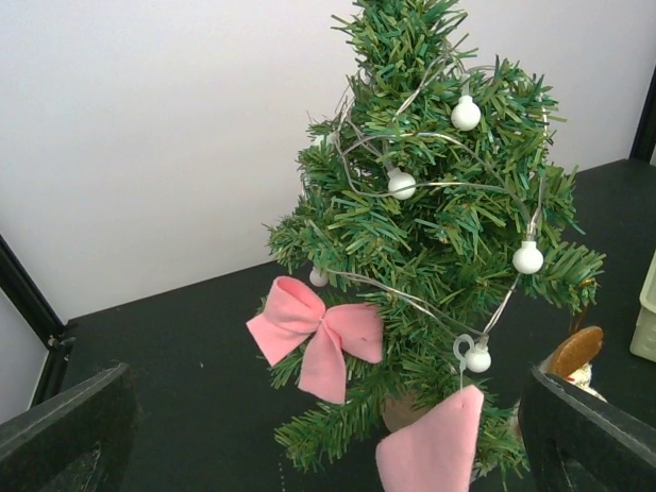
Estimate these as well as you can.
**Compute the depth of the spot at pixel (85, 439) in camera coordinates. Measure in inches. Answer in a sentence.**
The depth at the spot at pixel (85, 439) is 3.0 inches.

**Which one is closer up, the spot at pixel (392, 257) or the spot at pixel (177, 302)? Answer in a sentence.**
Of the spot at pixel (392, 257) and the spot at pixel (177, 302), nearest the camera position is the spot at pixel (392, 257).

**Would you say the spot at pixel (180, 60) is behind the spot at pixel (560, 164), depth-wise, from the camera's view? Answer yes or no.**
No.

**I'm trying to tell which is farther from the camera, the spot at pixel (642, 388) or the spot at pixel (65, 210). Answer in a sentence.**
Of the spot at pixel (642, 388) and the spot at pixel (65, 210), the one sitting further away is the spot at pixel (65, 210).

